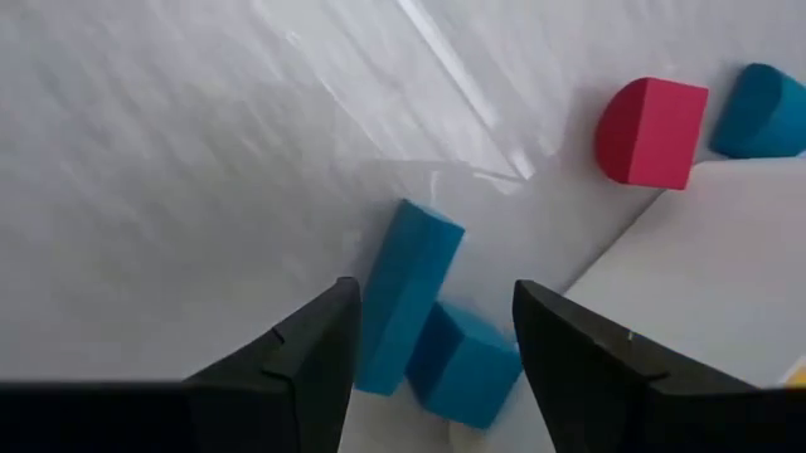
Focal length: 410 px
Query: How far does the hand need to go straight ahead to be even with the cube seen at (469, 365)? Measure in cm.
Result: 2.0
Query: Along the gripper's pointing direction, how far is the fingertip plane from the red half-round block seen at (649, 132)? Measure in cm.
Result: 5.4
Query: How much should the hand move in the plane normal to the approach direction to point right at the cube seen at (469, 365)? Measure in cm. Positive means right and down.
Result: (1.4, 3.9)
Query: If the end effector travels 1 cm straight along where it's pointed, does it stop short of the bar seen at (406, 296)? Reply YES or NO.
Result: YES
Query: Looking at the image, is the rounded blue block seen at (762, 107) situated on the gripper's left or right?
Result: right
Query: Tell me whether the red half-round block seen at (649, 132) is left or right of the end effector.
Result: right
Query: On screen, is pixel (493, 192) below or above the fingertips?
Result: above
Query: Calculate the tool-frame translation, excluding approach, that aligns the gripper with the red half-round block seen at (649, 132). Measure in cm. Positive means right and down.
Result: (8.0, -3.6)
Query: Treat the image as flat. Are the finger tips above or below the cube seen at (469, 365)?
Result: above
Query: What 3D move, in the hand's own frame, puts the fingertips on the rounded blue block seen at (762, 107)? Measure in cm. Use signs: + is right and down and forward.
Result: (13.9, -4.3, 7.8)
